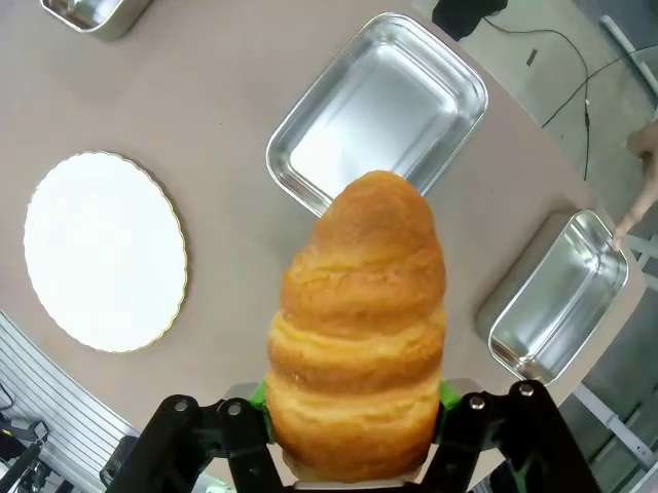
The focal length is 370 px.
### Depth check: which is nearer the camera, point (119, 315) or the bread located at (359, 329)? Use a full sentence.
Of point (119, 315) and the bread located at (359, 329), the camera is closer to the bread located at (359, 329).

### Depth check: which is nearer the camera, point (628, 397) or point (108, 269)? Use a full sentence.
Of point (628, 397) and point (108, 269), the camera is closer to point (108, 269).

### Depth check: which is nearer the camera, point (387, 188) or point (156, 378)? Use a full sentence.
Of point (387, 188) and point (156, 378), the camera is closer to point (387, 188).

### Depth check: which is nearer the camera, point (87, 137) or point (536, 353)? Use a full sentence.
Of point (87, 137) and point (536, 353), the camera is closer to point (87, 137).

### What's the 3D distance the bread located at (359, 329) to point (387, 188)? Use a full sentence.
Measured point to point, the bread located at (359, 329) and point (387, 188) are 37 mm apart.

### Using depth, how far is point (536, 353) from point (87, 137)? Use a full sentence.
Point (536, 353) and point (87, 137) sit about 576 mm from each other.

